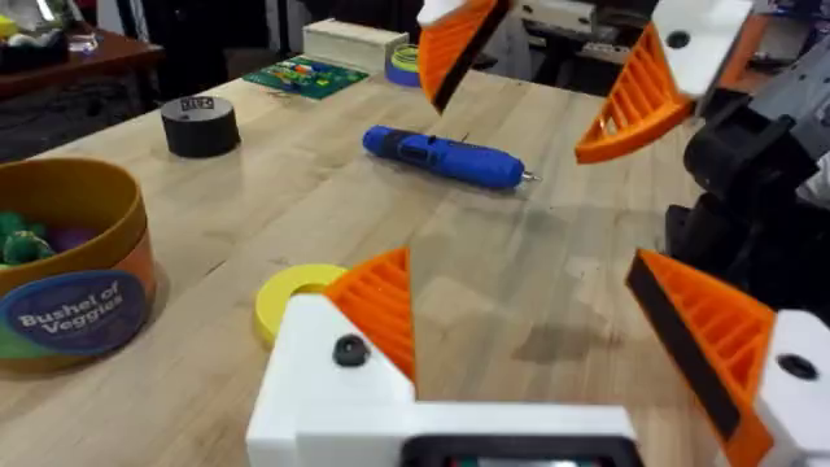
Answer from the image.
The black tape roll has a width of 82 millimetres.
Along the camera's viewing axis, the yellow disc is 386 millimetres out.
The black tape roll lies at roughly 561 millimetres from the camera.
The camera is separated from the screwdriver by 565 millimetres.
The camera is separated from the bucket by 282 millimetres.
